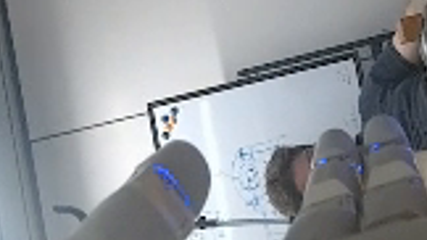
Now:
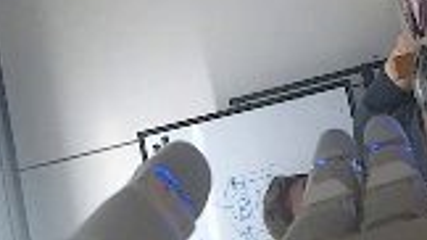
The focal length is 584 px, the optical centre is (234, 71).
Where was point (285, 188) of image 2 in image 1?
[289, 159]
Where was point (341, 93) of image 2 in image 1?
[347, 65]
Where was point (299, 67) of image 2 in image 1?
[306, 39]
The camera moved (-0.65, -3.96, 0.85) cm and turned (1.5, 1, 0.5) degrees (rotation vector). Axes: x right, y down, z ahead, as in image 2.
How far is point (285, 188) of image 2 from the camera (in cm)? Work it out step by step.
In image 1: (289, 159)
Lens distortion: small, but non-square pixels can throw off triangulation
Depth by eye ~ 164.7 cm
